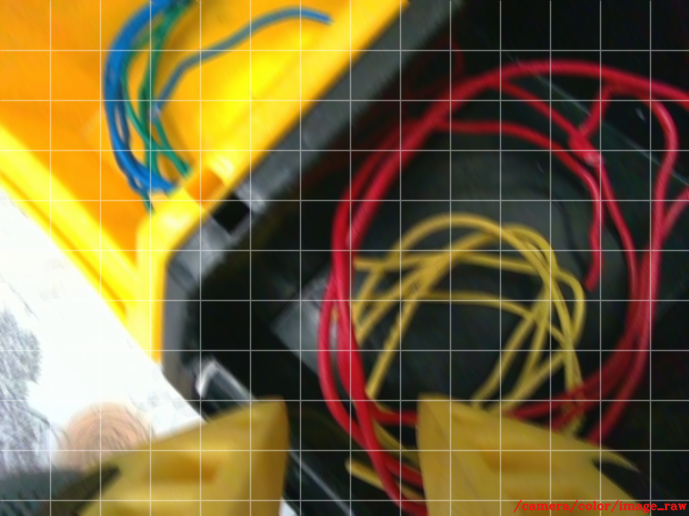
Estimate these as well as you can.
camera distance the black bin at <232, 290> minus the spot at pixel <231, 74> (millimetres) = -74
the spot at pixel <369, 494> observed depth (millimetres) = 112
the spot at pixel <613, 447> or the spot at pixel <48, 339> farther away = spot at pixel <48, 339>
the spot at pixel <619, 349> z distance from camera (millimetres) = 133
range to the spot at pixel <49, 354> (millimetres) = 172
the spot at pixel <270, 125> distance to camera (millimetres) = 88
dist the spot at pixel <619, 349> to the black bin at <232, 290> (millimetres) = 121
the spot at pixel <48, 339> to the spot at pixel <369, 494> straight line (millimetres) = 147
